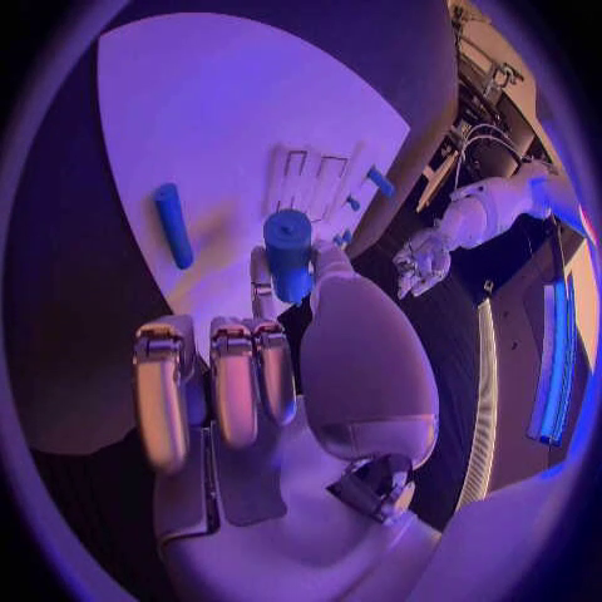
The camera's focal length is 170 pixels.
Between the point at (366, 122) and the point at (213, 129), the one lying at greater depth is the point at (366, 122).
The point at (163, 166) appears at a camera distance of 0.07 metres.
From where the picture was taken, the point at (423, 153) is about 0.34 metres away.
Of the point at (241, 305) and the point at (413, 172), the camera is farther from the point at (413, 172).
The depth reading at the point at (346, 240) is 0.33 metres.
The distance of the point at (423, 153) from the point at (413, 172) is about 0.06 metres.
